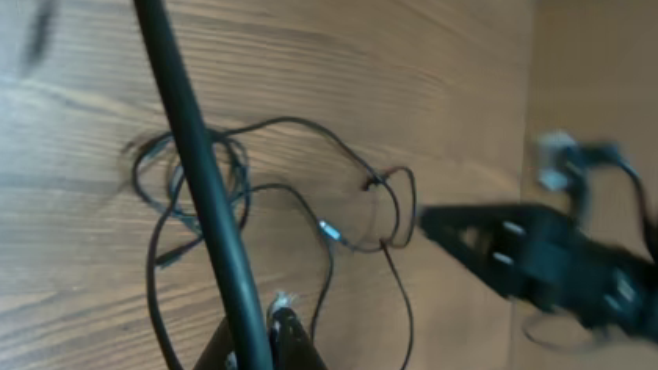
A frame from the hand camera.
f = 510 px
Question: Work out whether point (635, 325) or point (464, 187) is the more distant one.
Answer: Point (464, 187)

Question: depth of point (451, 361) relative to point (201, 21), how much more
Answer: 0.425 metres

Question: Along the viewing direction, how far away is point (265, 88)?
Answer: 0.537 metres

